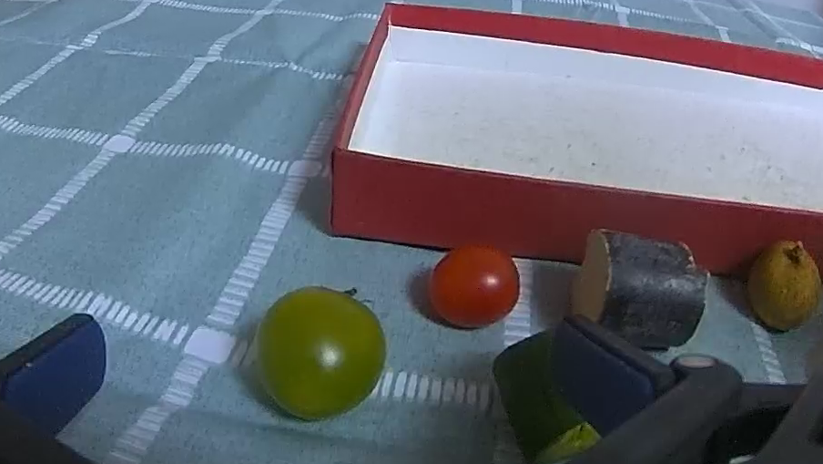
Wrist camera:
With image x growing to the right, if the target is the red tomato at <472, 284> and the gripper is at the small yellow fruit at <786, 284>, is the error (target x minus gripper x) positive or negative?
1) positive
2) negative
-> 2)
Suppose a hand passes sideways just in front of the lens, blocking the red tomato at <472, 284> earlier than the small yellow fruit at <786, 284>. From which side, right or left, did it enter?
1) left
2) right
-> 1)
